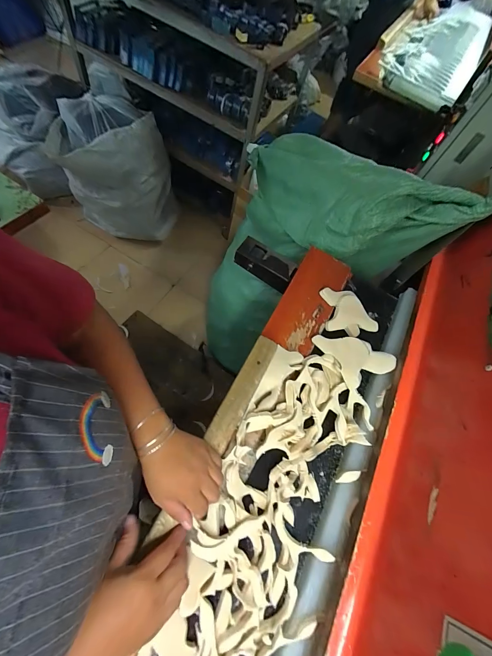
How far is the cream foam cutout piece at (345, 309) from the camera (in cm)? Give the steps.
Edges: (324, 326), (378, 326)
Real size ≈ 12.0 cm
Size in pixels = 378 − 324 = 54 px
Focal length ≈ 280 px
Distance from the camera = focal length × real size / size in pixels = 280 × 12.0 / 54 = 62.2 cm
